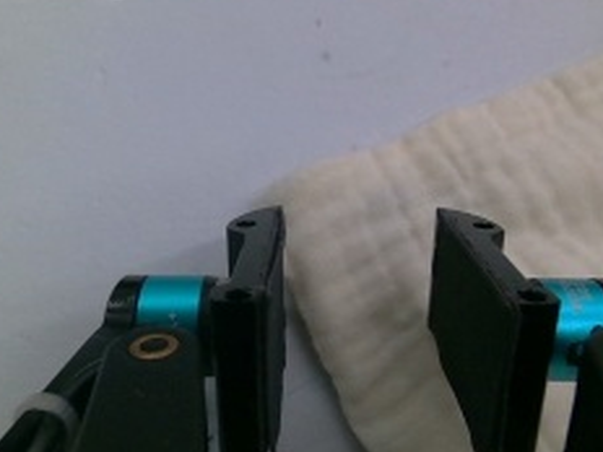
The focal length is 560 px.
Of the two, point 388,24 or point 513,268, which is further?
point 388,24

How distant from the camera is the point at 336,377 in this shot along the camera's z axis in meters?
0.104

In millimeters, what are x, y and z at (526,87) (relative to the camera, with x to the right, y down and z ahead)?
(61, -38, 152)

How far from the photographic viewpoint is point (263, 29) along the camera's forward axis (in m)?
0.150

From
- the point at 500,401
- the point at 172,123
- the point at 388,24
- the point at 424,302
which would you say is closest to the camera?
the point at 500,401

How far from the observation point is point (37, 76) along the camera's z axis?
13.3cm

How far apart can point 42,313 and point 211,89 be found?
65 millimetres

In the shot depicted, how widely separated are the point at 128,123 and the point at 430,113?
73 millimetres

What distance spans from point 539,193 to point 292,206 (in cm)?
6.0

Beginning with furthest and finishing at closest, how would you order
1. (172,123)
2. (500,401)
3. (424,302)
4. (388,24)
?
(388,24), (172,123), (424,302), (500,401)

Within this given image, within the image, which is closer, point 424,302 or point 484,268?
point 484,268

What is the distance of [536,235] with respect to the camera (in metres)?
0.126

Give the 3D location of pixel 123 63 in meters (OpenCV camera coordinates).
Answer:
(-0.044, -0.040, 0.138)

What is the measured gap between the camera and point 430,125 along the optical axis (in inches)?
5.49

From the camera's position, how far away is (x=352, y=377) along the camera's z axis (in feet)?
0.340

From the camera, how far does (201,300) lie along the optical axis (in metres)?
0.079

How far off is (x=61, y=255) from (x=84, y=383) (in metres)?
0.049

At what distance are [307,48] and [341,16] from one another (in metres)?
0.017

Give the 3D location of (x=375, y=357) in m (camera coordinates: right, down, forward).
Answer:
(0.014, 0.025, 0.105)

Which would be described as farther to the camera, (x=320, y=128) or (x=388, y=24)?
(x=388, y=24)

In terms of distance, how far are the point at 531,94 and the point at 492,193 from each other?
38mm

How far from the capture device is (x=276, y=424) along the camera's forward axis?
0.087m

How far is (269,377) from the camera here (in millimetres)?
73
